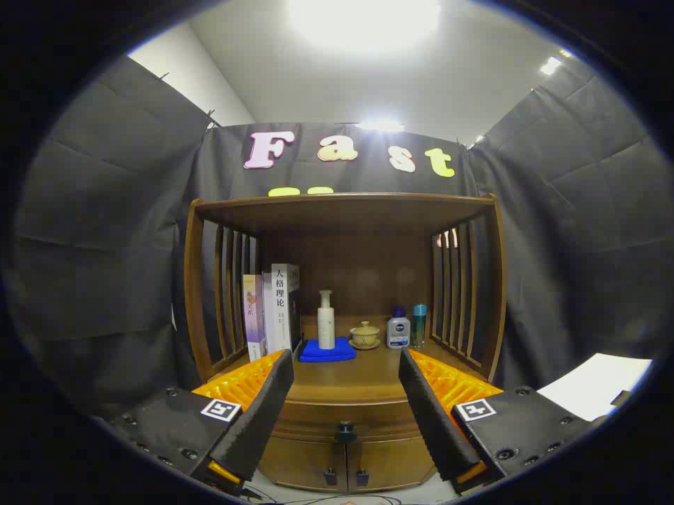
### Compute the depth of the brown wooden cabinet near column 345, row 280 in camera coordinates. Answer in m. A rough figure will do. Return JSON.
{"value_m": 0.68}

### Compute the depth of the spot at column 320, row 104 in camera coordinates. Answer in m. A rough figure will do. Return JSON.
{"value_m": 2.08}

### Compute the depth of the spot at column 354, row 147 in camera coordinates. Answer in m. A rough figure will do. Return JSON.
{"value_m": 1.21}

### Compute the depth of the spot at column 369, row 125 in camera coordinates. Answer in m. A rough figure will do. Return JSON.
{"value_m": 1.29}

### Compute the depth of the spot at column 427, row 216 in camera coordinates. Answer in m. A rough figure will do. Return JSON.
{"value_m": 0.45}

### Compute the depth of the spot at column 298, row 245 in camera coordinates. Answer in m. A rough figure will do. Return JSON.
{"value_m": 0.70}

### Is the gap between the camera and the spot at column 503, row 170 smaller than 3 m? Return JSON.
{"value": true}

### The spot at column 320, row 104 is how far from the spot at column 369, row 125 (m)? A rough figure will do. Return JSON.
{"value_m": 1.31}

